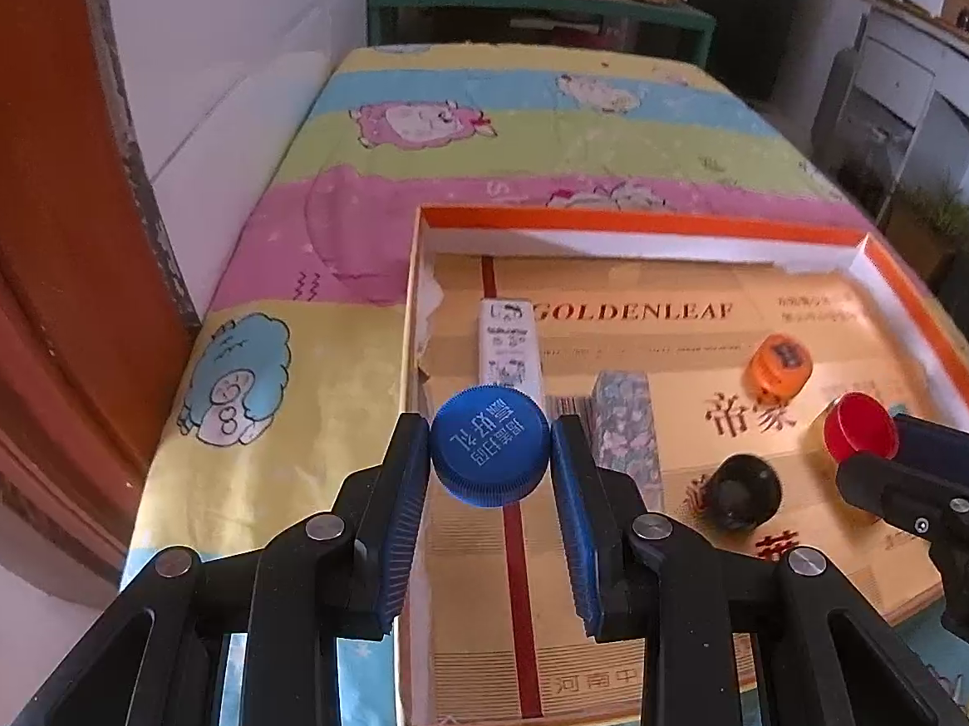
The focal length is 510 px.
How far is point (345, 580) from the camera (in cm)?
6.7
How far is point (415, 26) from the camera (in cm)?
169.0
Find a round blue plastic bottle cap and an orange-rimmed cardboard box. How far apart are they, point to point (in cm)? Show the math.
Round blue plastic bottle cap: pixel (486, 437), depth: about 11.8 cm
Orange-rimmed cardboard box: pixel (666, 306), depth: about 25.9 cm
Gap in the image plane: about 9.7 cm
Depth gap = 25.9 - 11.8 = 14.1 cm
Straight-line distance = sqrt(gap in the image plane^2 + depth gap^2) = sqrt(9.7^2 + 14.1^2) = 17.1 cm
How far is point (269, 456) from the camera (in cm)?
18.0
